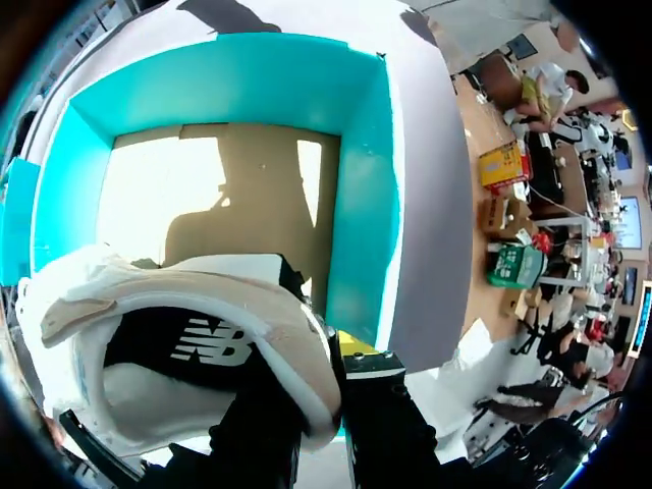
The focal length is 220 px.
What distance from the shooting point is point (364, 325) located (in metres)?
0.136

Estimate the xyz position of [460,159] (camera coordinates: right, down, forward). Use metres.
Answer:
(0.232, -0.152, 0.288)

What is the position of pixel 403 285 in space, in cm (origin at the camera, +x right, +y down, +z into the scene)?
(10.6, 4.8, 27.0)

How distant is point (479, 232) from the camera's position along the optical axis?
3.955 ft

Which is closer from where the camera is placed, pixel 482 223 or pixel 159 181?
pixel 159 181

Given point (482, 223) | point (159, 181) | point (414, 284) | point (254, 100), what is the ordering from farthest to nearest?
point (482, 223)
point (414, 284)
point (159, 181)
point (254, 100)

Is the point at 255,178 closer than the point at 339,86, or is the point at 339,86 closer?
the point at 339,86

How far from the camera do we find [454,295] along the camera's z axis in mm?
288

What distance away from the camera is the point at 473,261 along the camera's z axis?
1.194 metres

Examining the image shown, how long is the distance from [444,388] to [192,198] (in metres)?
1.824

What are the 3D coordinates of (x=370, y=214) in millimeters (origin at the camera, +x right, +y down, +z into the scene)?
(32, -24, 145)

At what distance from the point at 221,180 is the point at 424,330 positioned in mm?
338

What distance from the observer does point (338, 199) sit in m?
0.228

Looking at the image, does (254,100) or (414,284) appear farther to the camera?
(414,284)

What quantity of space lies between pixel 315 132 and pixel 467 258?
0.292 metres

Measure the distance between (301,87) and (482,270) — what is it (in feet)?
5.176

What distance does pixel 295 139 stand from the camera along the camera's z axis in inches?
9.29

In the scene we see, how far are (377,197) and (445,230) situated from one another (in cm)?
20.6

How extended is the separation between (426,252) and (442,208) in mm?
72

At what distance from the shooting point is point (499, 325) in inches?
50.37

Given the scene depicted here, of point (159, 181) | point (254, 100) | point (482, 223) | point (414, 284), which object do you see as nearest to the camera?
point (254, 100)

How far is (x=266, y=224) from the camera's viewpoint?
231mm

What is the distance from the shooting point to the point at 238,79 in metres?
0.144
